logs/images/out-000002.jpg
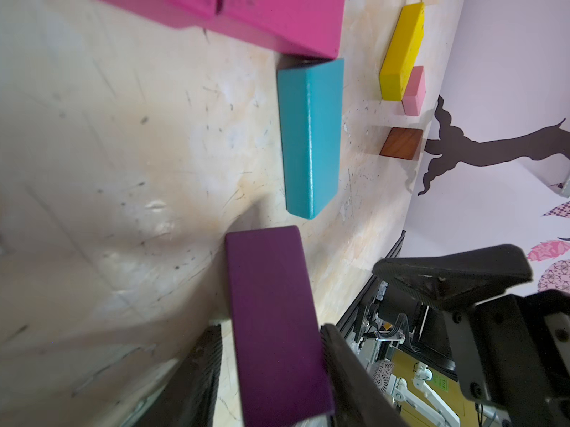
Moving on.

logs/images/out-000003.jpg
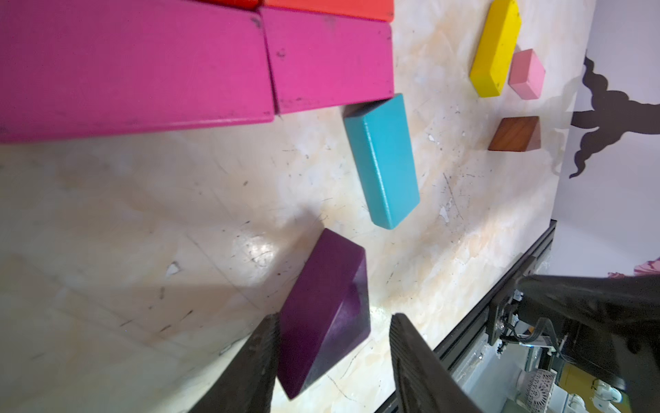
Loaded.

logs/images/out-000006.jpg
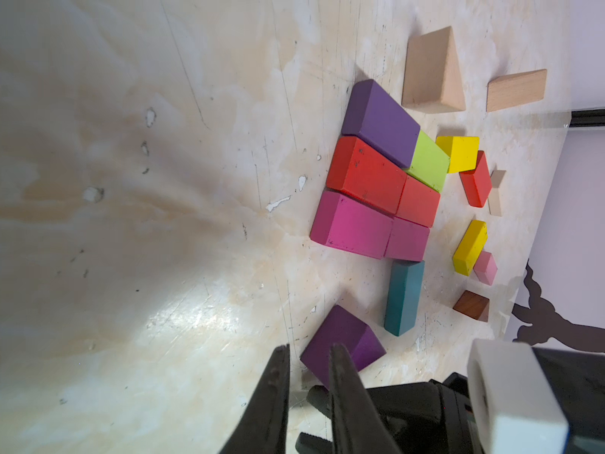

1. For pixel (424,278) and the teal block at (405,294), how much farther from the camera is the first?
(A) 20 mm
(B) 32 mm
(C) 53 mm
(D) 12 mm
C
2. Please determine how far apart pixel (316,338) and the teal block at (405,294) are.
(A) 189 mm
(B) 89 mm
B
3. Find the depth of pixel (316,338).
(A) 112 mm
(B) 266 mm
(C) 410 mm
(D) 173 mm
D
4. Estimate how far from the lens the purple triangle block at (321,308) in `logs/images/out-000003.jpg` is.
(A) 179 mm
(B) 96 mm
B
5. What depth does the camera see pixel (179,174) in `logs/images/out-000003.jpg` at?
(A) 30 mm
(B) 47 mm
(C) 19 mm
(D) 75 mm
D
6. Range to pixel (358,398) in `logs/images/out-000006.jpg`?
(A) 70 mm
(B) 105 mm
A
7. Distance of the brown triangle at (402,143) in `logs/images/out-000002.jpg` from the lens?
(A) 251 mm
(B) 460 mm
A
